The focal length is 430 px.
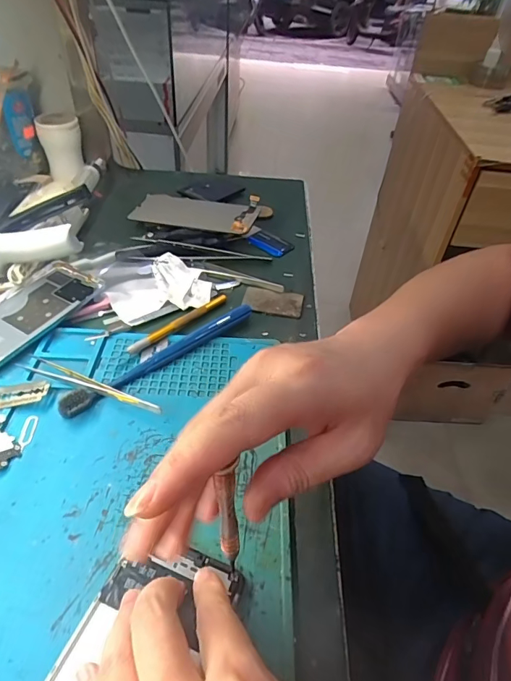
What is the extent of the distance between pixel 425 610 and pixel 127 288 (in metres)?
0.441

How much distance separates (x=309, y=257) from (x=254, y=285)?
90 mm

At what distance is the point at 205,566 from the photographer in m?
0.245

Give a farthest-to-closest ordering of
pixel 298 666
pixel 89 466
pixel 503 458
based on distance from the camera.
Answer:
1. pixel 503 458
2. pixel 89 466
3. pixel 298 666

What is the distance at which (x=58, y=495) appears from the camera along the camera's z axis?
279 millimetres

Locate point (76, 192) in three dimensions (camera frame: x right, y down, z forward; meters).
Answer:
(-0.186, -0.154, 0.443)

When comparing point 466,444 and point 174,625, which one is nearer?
point 174,625

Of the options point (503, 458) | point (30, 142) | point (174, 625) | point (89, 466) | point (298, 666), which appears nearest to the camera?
point (174, 625)

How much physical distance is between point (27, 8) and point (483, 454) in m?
1.307

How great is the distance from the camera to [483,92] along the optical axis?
3.330 feet

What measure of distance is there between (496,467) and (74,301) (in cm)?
115.2

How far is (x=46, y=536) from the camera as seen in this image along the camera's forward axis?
26.1 cm

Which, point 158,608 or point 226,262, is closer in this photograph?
point 158,608

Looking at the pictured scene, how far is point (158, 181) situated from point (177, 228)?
0.184 metres

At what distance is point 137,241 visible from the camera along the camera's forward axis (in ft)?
1.541

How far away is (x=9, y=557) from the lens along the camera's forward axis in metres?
0.251

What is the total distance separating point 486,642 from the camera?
1.140 ft

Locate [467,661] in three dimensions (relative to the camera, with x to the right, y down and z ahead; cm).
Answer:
(17.6, 26.7, 35.3)

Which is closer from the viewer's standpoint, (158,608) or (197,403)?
(158,608)

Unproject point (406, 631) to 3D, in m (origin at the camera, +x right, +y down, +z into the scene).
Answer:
(0.148, 0.285, 0.417)

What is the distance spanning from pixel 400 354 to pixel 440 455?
106.1 centimetres

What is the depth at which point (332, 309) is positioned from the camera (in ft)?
5.093

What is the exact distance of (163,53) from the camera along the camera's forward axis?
1131 millimetres
